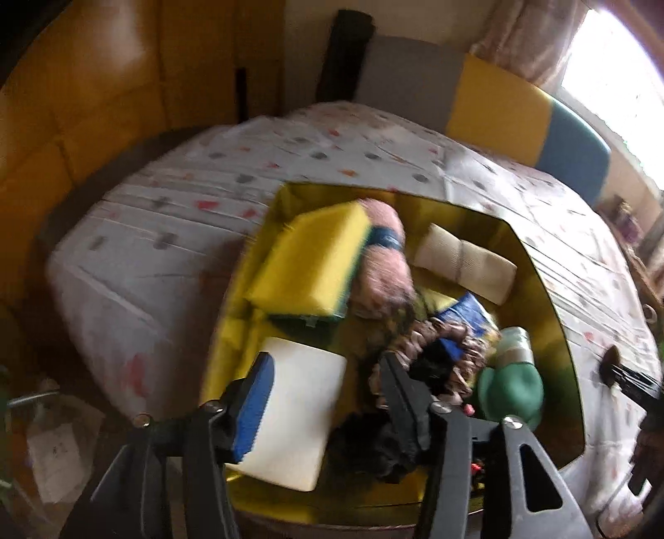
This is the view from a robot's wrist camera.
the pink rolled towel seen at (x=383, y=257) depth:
19.7 centimeters
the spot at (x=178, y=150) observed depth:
42.6 centimeters
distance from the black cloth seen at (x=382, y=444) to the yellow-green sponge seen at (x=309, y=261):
12.5 centimeters
